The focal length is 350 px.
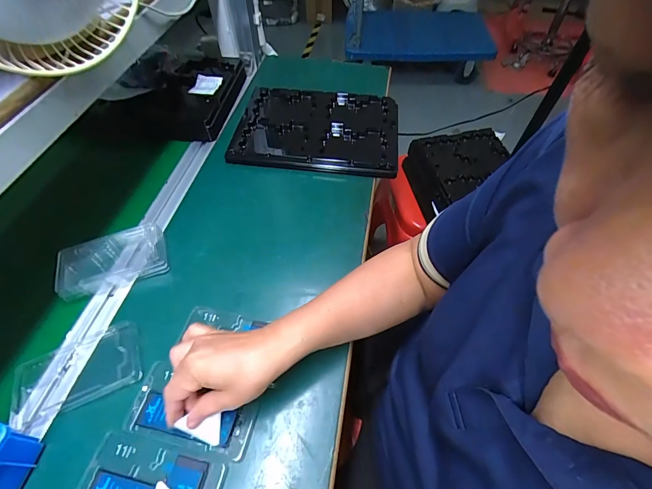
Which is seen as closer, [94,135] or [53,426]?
[53,426]

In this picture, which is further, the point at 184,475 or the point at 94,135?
the point at 94,135

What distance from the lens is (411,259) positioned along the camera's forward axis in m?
0.41

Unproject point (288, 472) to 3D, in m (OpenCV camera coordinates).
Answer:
(-0.037, 0.224, 0.341)

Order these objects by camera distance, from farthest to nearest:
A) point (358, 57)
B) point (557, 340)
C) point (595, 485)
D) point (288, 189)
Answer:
point (358, 57), point (288, 189), point (595, 485), point (557, 340)

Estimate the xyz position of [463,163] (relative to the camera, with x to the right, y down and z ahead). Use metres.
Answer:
(0.337, -0.199, 0.846)

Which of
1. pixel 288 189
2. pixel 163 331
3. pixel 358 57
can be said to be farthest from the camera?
pixel 358 57

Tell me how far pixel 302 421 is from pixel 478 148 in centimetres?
76.8

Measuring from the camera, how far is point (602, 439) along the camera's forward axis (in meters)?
0.18

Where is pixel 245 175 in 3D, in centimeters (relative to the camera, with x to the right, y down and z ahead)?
(-13.8, -11.8, 59.7)

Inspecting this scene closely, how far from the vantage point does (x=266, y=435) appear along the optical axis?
35.7 cm

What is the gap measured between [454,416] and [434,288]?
167mm

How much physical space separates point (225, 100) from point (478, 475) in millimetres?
648

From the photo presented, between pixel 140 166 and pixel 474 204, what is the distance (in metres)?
0.66

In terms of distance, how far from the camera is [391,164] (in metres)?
0.56

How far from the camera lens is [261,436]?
1.169 feet

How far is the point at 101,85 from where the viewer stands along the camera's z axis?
0.43 metres

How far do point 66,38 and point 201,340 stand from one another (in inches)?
13.25

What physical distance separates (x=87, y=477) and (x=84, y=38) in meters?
0.44

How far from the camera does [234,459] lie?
1.128ft

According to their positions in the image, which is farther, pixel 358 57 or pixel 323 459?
pixel 358 57

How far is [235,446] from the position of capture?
0.35 metres

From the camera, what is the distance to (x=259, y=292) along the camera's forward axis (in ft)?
1.50
